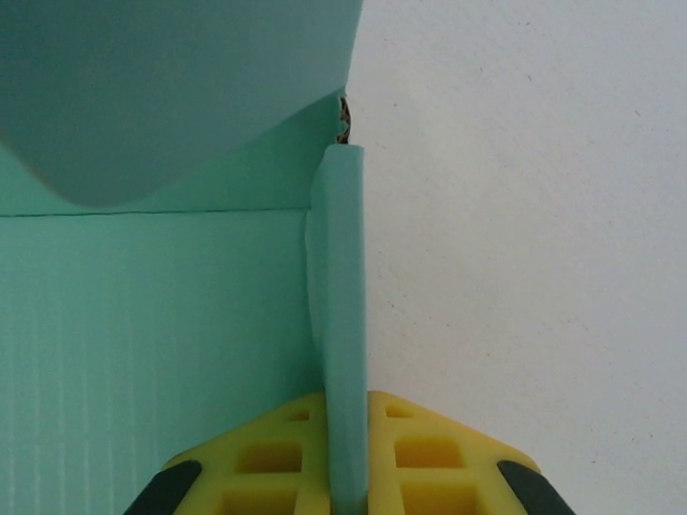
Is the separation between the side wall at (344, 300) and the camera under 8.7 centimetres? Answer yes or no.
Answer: Yes
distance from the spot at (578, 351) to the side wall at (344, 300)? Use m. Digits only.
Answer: 0.091
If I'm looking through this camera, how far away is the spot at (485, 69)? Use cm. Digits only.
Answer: 10.9
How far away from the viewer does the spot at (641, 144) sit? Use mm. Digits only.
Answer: 121
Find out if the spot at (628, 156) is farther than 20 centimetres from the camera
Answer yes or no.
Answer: No
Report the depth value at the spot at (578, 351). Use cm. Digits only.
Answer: 12.1
